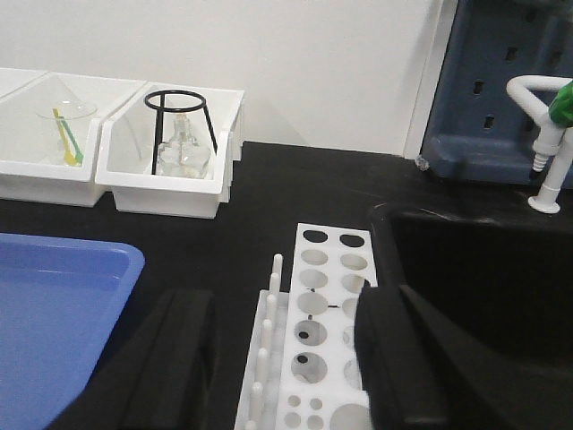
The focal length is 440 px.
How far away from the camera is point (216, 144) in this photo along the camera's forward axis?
0.65 meters

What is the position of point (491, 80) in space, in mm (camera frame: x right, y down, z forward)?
(321, -198, 704)

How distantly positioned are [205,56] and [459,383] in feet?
2.44

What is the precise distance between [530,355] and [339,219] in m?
0.41

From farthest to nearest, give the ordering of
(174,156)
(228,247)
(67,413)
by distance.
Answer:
(174,156) → (228,247) → (67,413)

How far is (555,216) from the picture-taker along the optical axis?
659 millimetres

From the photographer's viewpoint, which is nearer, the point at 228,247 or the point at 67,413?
the point at 67,413

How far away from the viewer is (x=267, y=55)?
0.74 meters

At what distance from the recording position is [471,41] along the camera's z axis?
0.67m

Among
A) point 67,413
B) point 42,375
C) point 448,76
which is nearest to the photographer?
point 67,413

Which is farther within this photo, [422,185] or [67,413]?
[422,185]

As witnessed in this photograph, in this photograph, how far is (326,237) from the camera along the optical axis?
0.41 metres

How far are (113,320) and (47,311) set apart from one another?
9.0 centimetres

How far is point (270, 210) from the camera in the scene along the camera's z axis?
61.8 centimetres

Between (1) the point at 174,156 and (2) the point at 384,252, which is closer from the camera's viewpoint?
(2) the point at 384,252

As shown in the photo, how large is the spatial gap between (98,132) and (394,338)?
539 mm

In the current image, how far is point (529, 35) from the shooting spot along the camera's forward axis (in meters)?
0.64

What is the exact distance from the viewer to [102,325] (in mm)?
383

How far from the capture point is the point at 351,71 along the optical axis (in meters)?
0.74

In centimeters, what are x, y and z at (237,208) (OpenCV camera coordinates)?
(-6.9, 0.4, 61.6)

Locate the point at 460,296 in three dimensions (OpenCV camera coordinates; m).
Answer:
(0.267, 0.141, 0.692)

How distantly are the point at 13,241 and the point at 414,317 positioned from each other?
486 mm

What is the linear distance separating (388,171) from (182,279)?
41.1 centimetres
